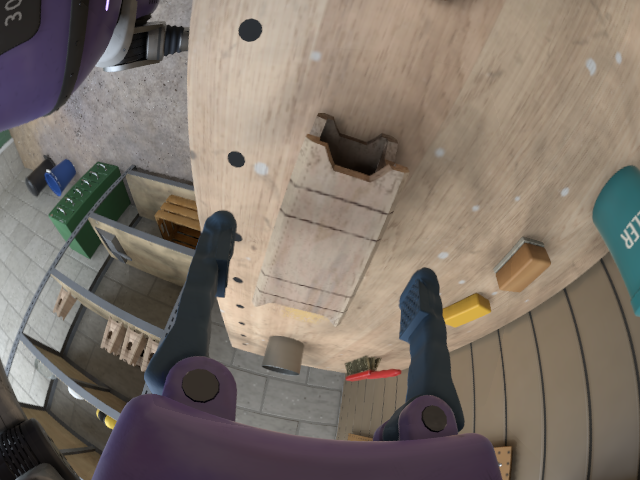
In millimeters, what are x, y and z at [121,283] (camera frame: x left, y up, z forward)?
(1357, -297, 1267)

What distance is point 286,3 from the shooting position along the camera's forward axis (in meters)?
0.107

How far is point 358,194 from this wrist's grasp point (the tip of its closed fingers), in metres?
0.045

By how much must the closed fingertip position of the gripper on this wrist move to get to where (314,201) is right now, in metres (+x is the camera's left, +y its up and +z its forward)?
(0.006, 0.035, 0.014)

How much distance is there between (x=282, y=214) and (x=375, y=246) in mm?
68

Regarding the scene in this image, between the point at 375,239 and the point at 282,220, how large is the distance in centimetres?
6.4

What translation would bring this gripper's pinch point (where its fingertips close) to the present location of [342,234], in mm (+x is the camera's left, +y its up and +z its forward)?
(-12, 15, 28)

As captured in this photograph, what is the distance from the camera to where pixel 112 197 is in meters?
1.383

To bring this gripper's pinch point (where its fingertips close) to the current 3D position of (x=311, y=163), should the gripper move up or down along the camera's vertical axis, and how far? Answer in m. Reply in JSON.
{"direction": "up", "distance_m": 0.055}

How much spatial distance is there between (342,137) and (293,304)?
152 millimetres

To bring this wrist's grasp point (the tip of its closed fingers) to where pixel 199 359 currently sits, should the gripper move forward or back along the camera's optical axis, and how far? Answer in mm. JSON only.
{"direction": "back", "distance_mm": 83}

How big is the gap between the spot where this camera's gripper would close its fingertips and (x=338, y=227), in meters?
0.033

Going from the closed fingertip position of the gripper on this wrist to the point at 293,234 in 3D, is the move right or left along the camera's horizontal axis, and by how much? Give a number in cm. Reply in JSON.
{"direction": "left", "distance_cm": 2.1}

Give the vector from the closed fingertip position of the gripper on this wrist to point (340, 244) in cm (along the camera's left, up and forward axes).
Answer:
(-1.2, 0.9, 3.4)

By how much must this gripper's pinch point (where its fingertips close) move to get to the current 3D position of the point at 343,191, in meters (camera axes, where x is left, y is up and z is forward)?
(-0.011, 0.041, 0.008)

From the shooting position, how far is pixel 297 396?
1.196m

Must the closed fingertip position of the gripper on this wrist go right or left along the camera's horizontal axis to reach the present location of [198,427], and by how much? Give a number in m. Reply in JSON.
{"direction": "left", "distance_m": 0.023}

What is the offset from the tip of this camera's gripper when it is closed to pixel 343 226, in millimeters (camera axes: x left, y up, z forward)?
(-13, 21, 24)

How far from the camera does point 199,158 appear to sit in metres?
0.217

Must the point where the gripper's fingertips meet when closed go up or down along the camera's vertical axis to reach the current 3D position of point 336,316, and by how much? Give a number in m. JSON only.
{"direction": "down", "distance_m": 0.062}
